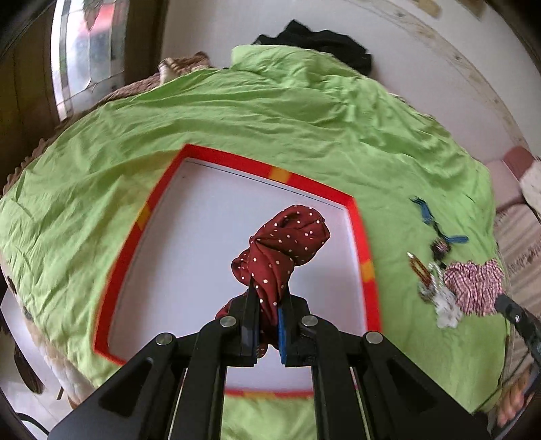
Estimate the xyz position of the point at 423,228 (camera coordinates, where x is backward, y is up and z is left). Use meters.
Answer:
(-0.378, -0.006, -0.351)

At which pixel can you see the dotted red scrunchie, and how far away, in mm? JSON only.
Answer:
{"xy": [287, 244], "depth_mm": 114}

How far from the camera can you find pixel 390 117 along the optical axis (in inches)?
18.66

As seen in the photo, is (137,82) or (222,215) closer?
(222,215)

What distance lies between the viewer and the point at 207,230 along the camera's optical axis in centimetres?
21.9

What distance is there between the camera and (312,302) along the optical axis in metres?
0.209

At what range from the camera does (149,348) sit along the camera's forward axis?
0.185ft

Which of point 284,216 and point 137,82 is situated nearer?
point 284,216

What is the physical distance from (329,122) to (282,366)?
0.547m

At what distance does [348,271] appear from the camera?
0.816ft

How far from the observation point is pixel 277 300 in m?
0.094

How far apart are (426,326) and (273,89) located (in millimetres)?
586

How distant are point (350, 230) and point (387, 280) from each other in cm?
9.7

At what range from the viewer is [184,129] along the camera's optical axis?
30.1 centimetres

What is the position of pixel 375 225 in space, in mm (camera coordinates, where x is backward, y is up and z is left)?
(-327, 1, -184)

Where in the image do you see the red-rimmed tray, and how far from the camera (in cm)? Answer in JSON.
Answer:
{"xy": [367, 271], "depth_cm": 23.6}

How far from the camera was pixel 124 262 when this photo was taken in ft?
0.512

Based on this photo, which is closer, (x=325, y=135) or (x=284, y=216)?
(x=284, y=216)

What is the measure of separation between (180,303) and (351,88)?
0.631 m
